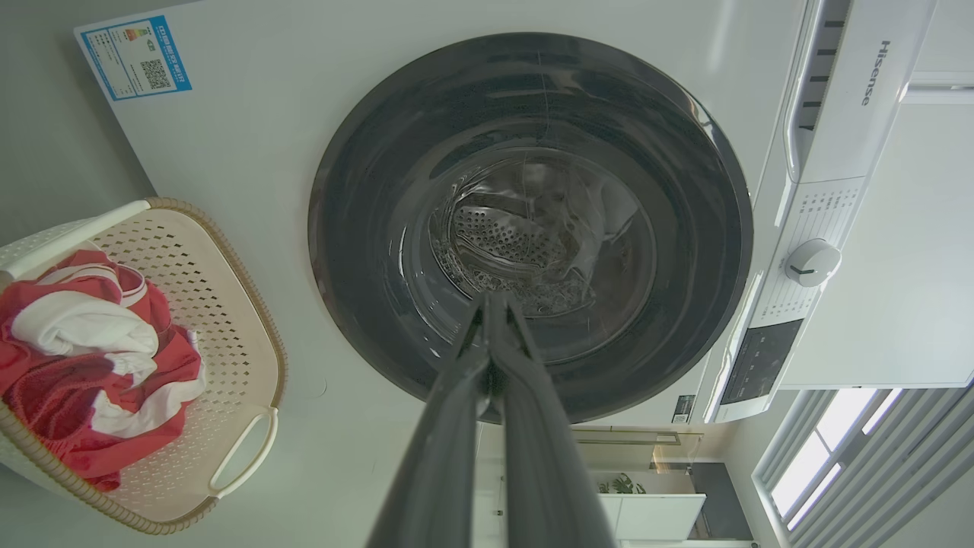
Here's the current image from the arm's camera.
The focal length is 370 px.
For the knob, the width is 1.9 inches.
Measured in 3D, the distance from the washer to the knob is 24.2 inches.
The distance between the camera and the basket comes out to 17.0 inches.
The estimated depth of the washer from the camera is 15.1 inches.
